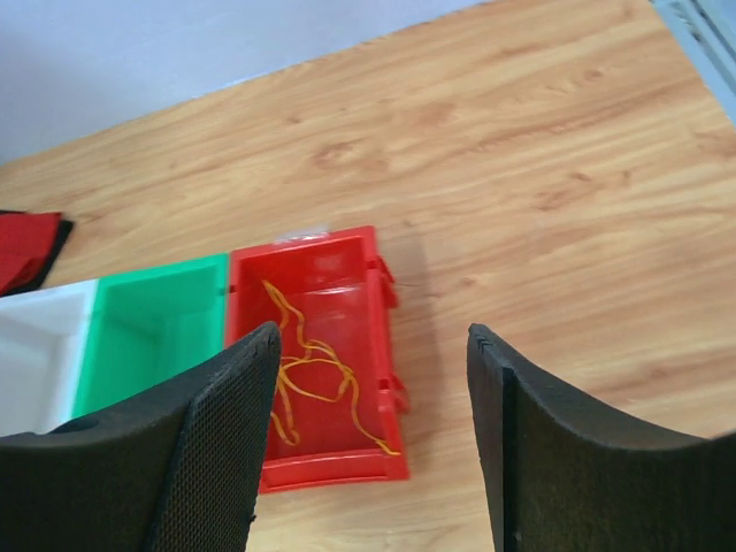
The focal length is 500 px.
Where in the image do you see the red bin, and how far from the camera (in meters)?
(370, 281), 0.358 meters

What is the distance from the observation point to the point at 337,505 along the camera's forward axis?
375mm

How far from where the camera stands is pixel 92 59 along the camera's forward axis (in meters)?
0.55

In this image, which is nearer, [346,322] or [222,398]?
[222,398]

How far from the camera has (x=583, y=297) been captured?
0.39 meters

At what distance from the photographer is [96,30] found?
0.53 m

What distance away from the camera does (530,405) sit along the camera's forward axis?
0.275 ft

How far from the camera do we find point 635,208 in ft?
1.34

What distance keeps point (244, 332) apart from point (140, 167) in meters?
0.32

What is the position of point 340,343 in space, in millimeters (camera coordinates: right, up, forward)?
(-22, -57, 425)

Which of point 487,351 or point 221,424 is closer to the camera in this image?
point 221,424

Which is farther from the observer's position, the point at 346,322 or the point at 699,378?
the point at 346,322

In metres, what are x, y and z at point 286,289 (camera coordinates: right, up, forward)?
(-0.070, -0.012, 0.439)

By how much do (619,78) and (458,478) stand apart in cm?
40.0

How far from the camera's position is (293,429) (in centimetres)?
40.3

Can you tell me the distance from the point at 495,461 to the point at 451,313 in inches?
12.27

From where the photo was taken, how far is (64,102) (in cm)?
59.6

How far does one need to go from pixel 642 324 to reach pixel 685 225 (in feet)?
0.31
